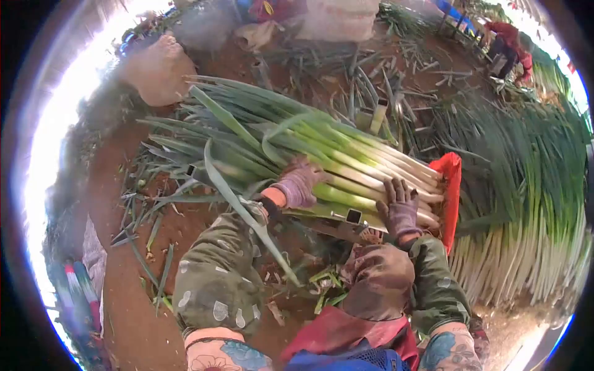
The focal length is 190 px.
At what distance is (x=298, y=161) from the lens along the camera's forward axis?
45.1cm

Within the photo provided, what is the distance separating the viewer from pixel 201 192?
767mm

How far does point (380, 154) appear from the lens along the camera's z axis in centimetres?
51.4

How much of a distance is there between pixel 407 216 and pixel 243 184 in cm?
41.8

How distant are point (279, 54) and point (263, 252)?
1.234 metres

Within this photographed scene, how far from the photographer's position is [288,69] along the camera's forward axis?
1.011m

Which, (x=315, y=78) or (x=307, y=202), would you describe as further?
(x=315, y=78)

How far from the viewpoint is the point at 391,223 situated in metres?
0.435

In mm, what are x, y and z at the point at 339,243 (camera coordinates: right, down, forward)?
(113, 214, 718)

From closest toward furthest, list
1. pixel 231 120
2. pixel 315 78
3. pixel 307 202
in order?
pixel 307 202, pixel 231 120, pixel 315 78

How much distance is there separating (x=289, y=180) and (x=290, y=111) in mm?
223

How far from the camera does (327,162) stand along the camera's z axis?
1.602 ft

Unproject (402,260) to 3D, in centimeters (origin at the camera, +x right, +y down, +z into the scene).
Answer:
(16.9, 13.1, 30.3)

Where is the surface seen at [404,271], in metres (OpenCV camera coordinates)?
(0.167, 0.148, 0.287)

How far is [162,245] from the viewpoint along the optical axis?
82.6 centimetres

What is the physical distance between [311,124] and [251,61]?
99.0 centimetres

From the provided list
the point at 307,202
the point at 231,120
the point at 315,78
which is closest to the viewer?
the point at 307,202

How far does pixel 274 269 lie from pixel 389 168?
1.920 feet

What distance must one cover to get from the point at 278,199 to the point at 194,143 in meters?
0.331

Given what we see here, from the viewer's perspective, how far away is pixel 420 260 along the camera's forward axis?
0.316m

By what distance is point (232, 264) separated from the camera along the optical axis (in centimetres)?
25.0

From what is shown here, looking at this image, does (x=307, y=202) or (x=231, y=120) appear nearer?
(x=307, y=202)
